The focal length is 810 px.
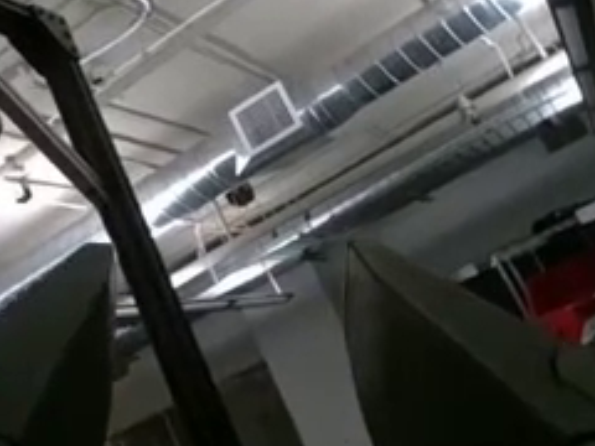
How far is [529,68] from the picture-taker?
4.956m

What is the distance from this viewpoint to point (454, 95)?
203.95 inches

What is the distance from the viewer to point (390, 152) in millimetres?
5393

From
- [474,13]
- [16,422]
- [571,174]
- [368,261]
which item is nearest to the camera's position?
[16,422]

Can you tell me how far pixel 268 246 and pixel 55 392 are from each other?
5.550 meters

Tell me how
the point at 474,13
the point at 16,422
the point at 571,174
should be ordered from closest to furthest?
1. the point at 16,422
2. the point at 474,13
3. the point at 571,174

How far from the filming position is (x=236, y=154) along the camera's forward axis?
4735 mm

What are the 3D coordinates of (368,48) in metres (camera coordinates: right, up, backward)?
(0.377, 0.969, -4.464)

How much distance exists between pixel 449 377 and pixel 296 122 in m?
4.544

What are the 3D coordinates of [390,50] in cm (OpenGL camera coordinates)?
(48.7, 93.5, -438.8)

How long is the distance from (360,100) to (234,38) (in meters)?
0.949

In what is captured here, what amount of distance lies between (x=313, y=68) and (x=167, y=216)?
1289mm

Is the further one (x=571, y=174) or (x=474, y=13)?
(x=571, y=174)

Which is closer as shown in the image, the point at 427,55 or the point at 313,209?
the point at 427,55

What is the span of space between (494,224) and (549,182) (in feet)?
1.383

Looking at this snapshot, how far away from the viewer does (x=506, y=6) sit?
426.2 centimetres

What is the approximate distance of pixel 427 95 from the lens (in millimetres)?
5073

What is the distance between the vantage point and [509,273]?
4.782m

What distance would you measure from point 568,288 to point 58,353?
475.5 cm

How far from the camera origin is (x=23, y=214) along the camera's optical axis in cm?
441.4

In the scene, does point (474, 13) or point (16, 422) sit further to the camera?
point (474, 13)

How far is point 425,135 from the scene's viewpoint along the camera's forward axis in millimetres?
5343

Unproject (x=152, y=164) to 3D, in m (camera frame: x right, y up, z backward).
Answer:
(-0.899, 0.358, -4.848)
